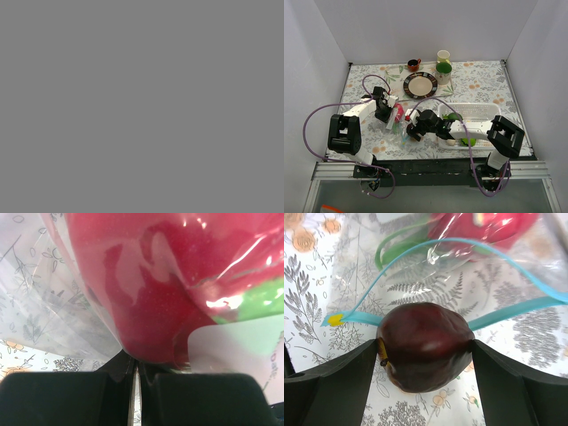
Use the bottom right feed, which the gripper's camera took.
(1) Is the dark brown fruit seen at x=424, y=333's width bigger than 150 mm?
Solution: no
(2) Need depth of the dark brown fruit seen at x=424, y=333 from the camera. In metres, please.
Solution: 0.120 m
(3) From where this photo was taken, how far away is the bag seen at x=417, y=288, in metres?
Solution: 0.218 m
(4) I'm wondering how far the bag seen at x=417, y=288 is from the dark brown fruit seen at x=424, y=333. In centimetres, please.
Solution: 11.0 cm
